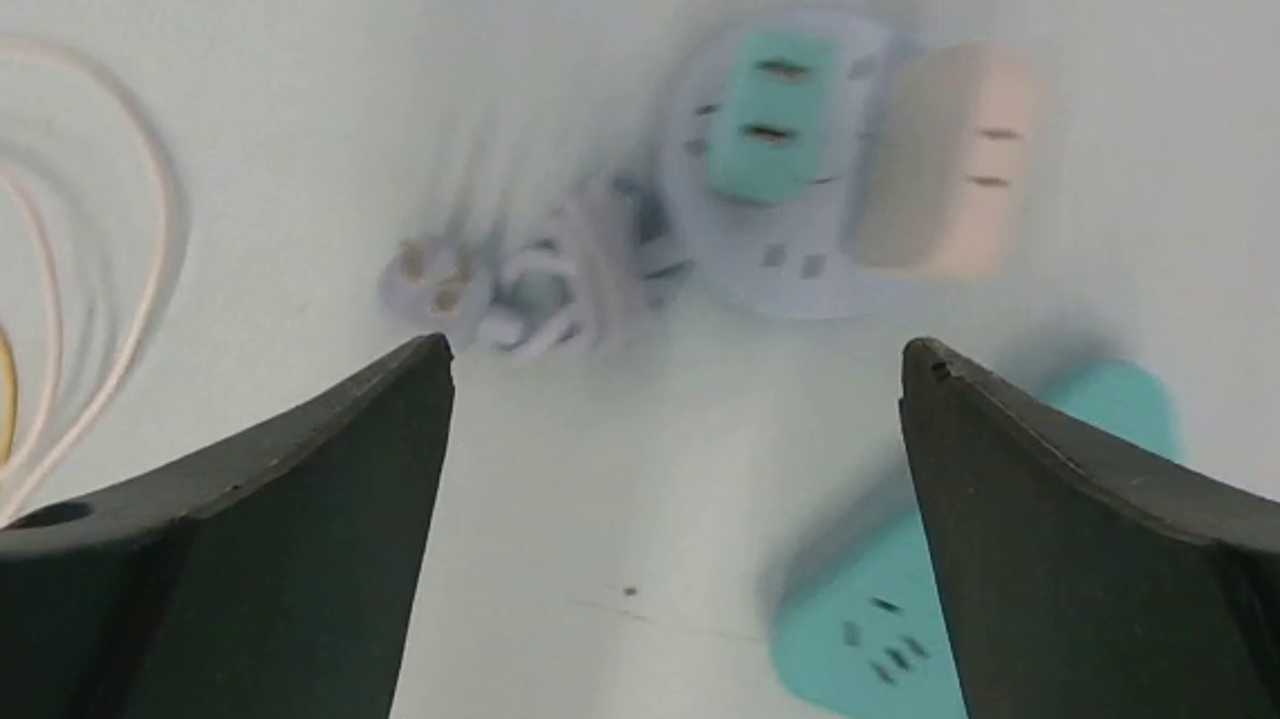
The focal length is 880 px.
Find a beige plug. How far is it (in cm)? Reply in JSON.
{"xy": [949, 169], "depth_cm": 24.3}
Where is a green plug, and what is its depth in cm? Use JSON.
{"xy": [758, 119], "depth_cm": 25.5}
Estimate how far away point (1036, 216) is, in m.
0.300
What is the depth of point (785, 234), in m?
0.294
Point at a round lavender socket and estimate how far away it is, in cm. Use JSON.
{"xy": [790, 195], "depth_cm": 25.9}
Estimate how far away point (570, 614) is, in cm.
29.5
